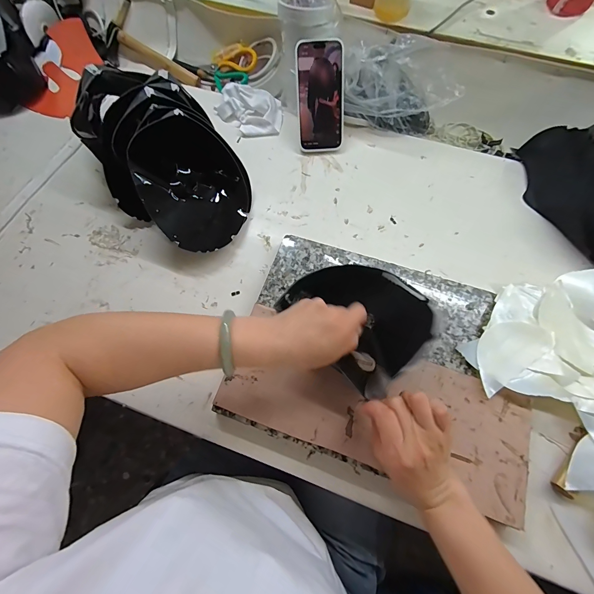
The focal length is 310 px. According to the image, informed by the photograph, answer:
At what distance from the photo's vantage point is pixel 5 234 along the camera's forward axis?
53.6cm

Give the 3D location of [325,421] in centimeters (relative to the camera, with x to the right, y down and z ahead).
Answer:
(3.5, 15.6, 39.4)

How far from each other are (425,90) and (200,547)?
0.701 m

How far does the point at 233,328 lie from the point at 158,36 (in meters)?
0.787

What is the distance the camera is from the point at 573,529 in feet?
1.187

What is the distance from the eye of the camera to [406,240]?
51.4cm

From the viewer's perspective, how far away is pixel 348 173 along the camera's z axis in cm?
57.0

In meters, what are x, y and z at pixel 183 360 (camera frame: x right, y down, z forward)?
(-0.117, 0.065, 0.324)

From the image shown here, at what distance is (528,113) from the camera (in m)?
0.569

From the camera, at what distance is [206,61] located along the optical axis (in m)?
0.735

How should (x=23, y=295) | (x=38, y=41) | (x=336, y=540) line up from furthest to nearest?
1. (x=38, y=41)
2. (x=23, y=295)
3. (x=336, y=540)

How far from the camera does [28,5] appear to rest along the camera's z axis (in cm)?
67.9

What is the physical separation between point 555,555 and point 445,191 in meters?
0.512

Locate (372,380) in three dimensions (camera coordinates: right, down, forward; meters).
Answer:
(0.095, 0.106, 0.397)

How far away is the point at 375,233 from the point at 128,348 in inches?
15.67

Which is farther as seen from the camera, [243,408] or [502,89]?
[502,89]

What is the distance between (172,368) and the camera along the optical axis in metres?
0.319

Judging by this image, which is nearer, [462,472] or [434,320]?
[434,320]

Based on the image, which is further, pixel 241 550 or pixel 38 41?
pixel 38 41

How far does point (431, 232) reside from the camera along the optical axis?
51.9 cm

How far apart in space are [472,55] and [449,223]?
1.003 ft

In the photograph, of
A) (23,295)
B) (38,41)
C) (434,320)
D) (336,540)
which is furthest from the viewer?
(38,41)
